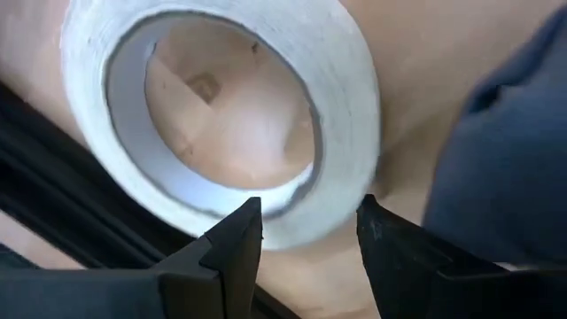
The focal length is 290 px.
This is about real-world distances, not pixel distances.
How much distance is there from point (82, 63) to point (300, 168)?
0.272 ft

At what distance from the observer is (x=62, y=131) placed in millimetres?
142

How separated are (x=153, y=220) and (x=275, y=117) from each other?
10.2 centimetres

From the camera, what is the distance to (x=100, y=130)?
10.7 centimetres

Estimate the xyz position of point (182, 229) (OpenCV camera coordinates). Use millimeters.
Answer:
(-47, 31, 131)

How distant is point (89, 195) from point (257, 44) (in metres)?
0.127

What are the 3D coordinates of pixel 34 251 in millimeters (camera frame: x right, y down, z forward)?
(-209, 75, 237)

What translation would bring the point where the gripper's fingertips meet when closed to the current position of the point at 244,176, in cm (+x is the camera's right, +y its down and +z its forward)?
(-2.7, -1.3, 1.3)

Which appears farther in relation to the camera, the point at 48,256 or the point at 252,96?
the point at 48,256

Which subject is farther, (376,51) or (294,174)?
(294,174)

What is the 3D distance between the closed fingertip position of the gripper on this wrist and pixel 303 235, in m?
0.010

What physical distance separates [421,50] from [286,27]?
0.125 feet

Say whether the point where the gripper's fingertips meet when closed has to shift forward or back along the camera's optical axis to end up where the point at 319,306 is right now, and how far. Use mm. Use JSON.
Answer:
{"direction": "forward", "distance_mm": 61}

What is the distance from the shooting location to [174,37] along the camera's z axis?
0.314 ft

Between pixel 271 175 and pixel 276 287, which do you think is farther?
pixel 276 287

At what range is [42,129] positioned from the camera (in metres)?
0.140

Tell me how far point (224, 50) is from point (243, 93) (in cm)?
1.5

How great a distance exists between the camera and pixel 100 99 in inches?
3.95

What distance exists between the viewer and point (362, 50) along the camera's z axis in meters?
0.077

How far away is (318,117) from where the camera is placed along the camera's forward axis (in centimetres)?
8.3

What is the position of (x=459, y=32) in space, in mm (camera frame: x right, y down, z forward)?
(46, -34, 75)

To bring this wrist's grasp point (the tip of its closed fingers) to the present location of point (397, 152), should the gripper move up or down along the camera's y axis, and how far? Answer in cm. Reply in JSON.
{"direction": "up", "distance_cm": 2.2}

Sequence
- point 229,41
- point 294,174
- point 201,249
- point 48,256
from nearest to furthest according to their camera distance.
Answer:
point 201,249, point 229,41, point 294,174, point 48,256

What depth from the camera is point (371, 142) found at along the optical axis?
0.280ft

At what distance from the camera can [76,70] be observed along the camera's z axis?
0.095m

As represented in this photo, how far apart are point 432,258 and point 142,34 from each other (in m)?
0.102

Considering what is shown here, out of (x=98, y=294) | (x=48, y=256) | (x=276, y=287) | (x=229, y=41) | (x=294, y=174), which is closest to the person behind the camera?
(x=98, y=294)
